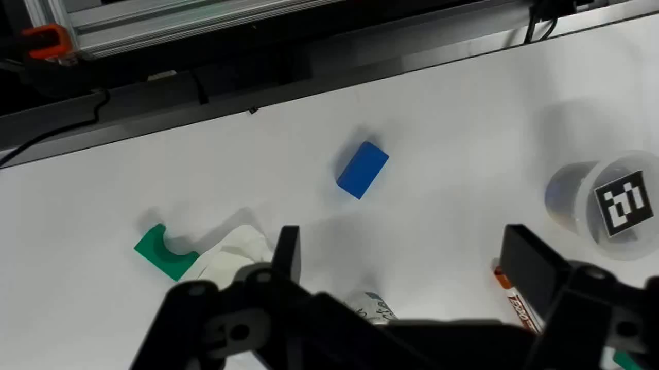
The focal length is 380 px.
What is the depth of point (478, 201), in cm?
46.4
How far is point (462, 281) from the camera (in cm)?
47.7
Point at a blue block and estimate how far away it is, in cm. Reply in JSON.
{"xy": [363, 169], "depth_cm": 43.0}
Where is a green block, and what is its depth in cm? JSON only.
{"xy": [165, 255], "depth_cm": 43.5}
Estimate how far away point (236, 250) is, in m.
0.453
